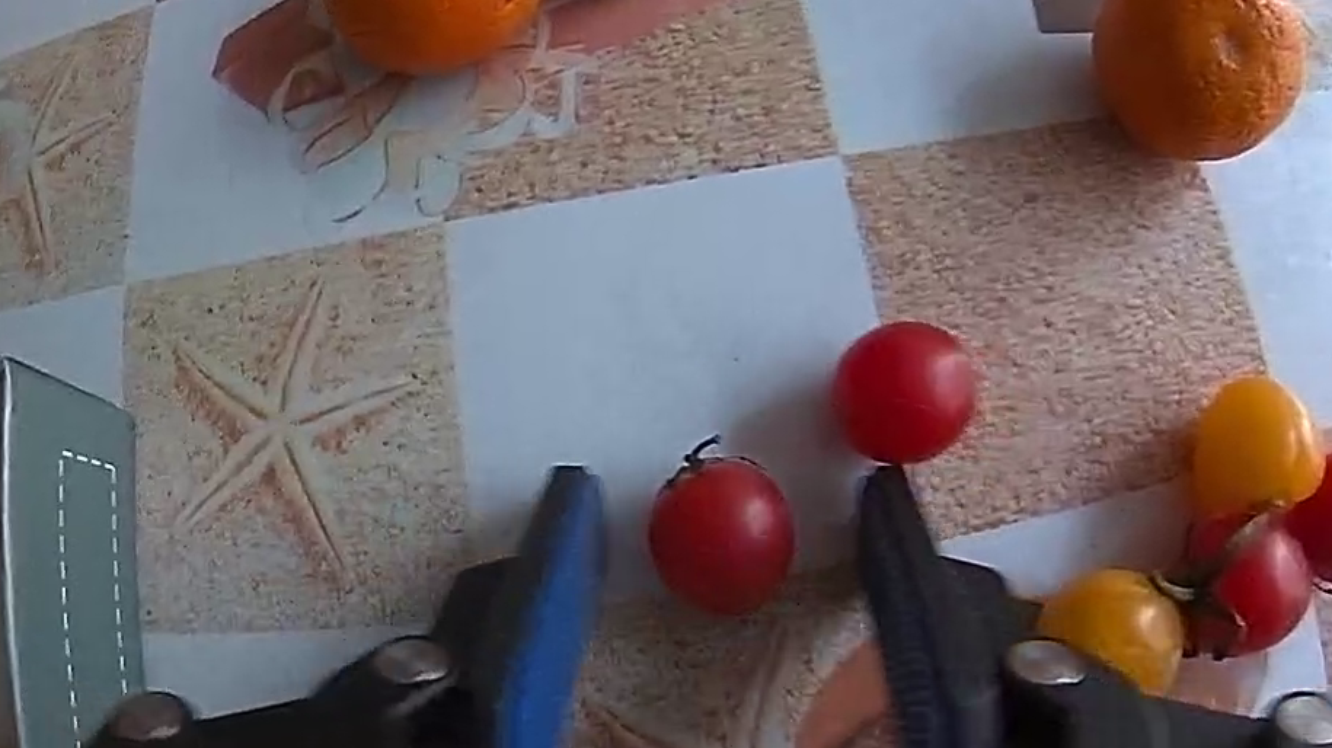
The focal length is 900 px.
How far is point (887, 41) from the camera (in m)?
0.152
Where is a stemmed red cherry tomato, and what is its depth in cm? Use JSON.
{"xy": [721, 533], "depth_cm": 11.0}
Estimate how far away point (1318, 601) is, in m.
0.119
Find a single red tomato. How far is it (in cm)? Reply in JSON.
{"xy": [901, 392], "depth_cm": 11.8}
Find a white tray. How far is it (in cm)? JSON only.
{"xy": [58, 549], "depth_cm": 10.0}
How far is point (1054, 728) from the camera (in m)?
0.068
